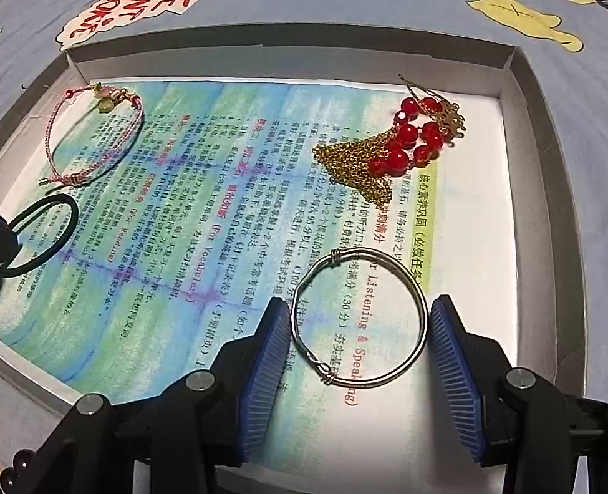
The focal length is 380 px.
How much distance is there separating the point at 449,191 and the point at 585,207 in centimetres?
6.7

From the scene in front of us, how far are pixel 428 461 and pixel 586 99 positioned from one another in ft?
0.722

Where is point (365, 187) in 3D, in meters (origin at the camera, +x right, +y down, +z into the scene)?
(0.026, -0.025, 0.157)

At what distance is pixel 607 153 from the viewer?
153mm

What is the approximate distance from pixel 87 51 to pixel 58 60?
0.079 feet

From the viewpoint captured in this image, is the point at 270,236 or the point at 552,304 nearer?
the point at 552,304

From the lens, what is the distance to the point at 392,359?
0.119 meters

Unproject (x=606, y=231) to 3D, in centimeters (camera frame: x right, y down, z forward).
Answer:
(13.2, -0.4, 13.1)

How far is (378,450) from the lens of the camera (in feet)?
0.343

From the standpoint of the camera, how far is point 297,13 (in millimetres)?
248

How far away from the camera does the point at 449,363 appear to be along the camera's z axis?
93mm

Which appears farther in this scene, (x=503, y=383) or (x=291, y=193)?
(x=291, y=193)

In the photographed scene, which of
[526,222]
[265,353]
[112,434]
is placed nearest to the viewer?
[112,434]

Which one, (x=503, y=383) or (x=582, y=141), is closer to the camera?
(x=503, y=383)

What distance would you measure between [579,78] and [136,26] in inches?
13.71

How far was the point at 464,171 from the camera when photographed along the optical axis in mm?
155

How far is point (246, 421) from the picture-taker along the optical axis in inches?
2.86

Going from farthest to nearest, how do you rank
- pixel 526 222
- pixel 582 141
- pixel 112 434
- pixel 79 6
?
pixel 79 6, pixel 582 141, pixel 526 222, pixel 112 434

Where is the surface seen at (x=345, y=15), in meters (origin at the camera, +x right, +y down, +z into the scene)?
(0.026, -0.165, 0.239)

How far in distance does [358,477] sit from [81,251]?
14.6 cm

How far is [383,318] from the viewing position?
127 mm

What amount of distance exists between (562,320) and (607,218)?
0.266 ft

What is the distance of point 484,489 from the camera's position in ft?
0.293
